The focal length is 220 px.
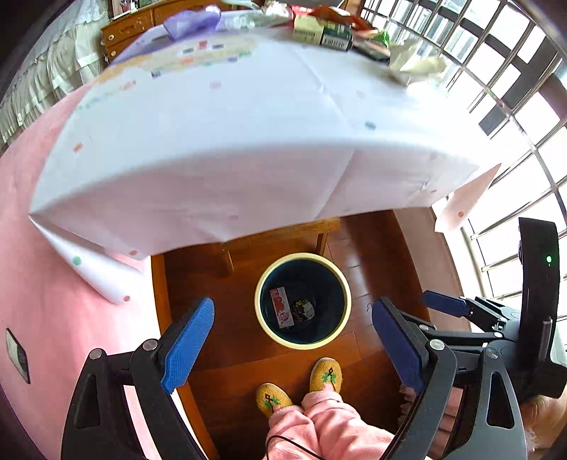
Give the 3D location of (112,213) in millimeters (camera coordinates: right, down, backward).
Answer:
(-172, -27, -161)

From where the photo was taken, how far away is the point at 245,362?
71.5 cm

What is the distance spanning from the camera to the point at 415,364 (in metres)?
0.06

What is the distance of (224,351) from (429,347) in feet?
2.64

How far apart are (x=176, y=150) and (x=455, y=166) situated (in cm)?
33.7

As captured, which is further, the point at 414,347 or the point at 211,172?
the point at 211,172

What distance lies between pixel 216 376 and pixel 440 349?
84.1cm

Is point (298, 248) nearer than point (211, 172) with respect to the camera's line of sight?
No

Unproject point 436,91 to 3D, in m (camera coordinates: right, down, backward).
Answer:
(0.310, -0.313, -0.296)

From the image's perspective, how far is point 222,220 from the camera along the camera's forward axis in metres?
0.22

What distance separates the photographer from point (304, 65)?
0.741ft

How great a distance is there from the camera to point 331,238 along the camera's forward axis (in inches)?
36.14

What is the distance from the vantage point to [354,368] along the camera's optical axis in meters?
0.75

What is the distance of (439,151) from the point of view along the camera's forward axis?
0.20 meters

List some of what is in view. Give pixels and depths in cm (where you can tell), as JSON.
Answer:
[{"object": "barred window", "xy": [513, 124]}, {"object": "round bin", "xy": [340, 318]}, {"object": "red-and-white wrapper", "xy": [281, 307], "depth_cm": 70.6}, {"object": "white-clothed table", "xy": [220, 134], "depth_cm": 15.9}]

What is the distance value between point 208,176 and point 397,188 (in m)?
0.22

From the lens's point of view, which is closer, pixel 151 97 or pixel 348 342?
pixel 151 97

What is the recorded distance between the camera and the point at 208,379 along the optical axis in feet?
2.18
